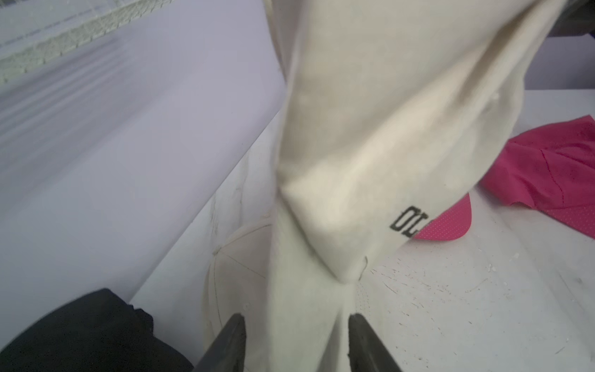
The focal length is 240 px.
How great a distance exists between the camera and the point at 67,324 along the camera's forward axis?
0.841ft

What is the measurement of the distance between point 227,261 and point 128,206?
24.9 cm

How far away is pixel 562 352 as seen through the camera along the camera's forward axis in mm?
235

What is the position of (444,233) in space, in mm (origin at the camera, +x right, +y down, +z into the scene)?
(208, 63, 333)

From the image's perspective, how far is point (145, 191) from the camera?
42.5 cm

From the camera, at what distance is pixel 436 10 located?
56mm

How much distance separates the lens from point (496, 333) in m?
0.257

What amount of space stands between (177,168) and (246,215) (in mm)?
163

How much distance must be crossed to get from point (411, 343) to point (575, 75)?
2.194 feet

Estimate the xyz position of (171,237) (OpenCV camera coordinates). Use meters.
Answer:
(-0.252, 0.096, 0.478)

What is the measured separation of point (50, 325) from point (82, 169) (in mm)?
191

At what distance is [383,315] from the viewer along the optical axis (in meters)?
0.295

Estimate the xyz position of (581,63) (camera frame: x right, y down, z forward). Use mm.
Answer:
(605, -244, 505)

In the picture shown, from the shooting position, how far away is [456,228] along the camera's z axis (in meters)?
0.337

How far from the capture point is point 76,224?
13.66 inches

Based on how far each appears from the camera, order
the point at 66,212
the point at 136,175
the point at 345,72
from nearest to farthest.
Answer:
the point at 345,72 < the point at 66,212 < the point at 136,175

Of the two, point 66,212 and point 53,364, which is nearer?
point 53,364

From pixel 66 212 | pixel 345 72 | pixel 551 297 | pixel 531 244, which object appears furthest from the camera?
pixel 66 212

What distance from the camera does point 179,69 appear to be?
451 millimetres

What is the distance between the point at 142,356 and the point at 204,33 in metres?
0.518

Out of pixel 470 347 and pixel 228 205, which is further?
pixel 228 205

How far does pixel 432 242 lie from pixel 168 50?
1.726 ft

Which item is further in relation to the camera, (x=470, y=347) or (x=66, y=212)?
(x=66, y=212)
